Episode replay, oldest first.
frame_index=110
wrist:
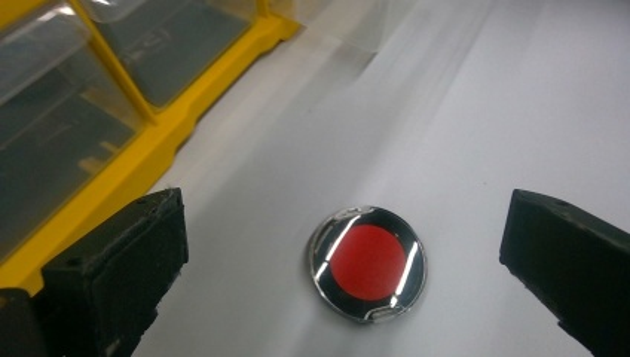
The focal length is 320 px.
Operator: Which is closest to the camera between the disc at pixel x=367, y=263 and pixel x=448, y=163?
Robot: The disc at pixel x=367, y=263
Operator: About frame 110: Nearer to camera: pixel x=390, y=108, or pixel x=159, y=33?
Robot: Pixel x=159, y=33
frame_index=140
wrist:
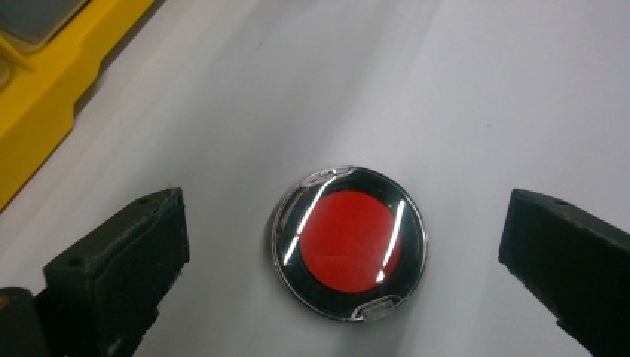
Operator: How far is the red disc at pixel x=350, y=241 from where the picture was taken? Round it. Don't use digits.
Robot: Thirteen centimetres
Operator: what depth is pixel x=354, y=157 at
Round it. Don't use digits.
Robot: Fifteen centimetres
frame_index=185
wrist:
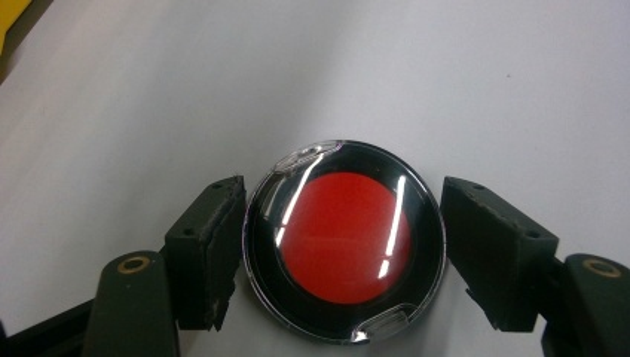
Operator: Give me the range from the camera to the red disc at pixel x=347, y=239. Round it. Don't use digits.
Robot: Nine centimetres
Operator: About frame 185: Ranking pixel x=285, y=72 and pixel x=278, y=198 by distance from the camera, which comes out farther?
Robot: Pixel x=285, y=72
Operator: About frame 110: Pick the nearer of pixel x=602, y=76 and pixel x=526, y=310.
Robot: Pixel x=526, y=310
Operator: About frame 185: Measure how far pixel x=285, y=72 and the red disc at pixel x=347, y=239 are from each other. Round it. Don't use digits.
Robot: Eight centimetres
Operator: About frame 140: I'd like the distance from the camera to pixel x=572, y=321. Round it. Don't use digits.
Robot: Seven centimetres
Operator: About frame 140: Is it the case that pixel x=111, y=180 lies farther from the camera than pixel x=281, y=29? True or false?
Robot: False
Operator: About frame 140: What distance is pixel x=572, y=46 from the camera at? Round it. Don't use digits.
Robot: Eighteen centimetres
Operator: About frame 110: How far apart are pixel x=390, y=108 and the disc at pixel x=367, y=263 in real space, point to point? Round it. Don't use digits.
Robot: Twelve centimetres
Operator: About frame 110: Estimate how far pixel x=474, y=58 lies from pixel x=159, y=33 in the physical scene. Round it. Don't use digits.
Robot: Twenty-three centimetres
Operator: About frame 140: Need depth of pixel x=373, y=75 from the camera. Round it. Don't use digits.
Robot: Seventeen centimetres
